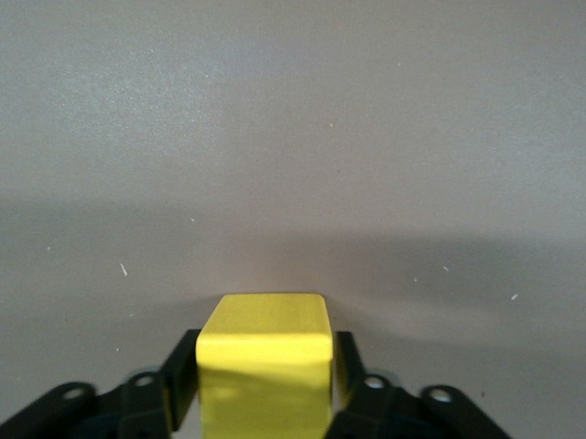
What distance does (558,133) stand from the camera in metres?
0.161

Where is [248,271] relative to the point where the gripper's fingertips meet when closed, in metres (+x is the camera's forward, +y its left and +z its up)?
(0.009, 0.012, 0.035)

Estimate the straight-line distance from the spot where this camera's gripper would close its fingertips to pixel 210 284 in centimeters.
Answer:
4.3

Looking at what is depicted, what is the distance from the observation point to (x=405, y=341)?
175 millimetres

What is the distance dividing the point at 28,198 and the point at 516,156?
23.4 centimetres

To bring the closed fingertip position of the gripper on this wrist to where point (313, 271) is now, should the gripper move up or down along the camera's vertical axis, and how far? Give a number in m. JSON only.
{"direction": "up", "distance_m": 0.035}

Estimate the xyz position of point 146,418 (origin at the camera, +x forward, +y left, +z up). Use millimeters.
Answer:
(92, 39, -52)

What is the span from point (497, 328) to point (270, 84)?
0.161 metres

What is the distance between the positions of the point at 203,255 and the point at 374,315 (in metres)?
0.088

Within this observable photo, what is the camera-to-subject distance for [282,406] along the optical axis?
12.9 centimetres

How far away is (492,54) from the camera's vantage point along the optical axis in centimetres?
15.7

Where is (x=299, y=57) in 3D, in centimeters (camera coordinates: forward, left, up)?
(16.0, -0.2, 7.4)

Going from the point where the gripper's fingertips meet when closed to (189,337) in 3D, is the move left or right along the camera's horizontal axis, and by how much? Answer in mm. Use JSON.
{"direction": "left", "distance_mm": 33}

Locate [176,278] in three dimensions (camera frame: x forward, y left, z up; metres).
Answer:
(0.175, 0.059, -0.028)

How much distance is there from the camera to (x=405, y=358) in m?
0.177

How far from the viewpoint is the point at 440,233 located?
0.552 ft

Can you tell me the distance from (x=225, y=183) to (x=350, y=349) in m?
0.092

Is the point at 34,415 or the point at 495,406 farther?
the point at 495,406

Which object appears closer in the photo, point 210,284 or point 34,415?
point 34,415

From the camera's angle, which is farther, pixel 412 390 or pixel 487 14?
pixel 412 390

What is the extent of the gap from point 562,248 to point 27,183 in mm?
260

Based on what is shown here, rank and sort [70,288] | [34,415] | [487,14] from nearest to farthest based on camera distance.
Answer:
[34,415]
[487,14]
[70,288]

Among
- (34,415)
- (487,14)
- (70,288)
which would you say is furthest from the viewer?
(70,288)

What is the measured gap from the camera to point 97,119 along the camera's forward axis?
0.166 metres

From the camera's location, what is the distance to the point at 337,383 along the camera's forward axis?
14.6 centimetres

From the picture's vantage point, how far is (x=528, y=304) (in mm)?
171

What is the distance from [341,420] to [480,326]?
0.379 feet
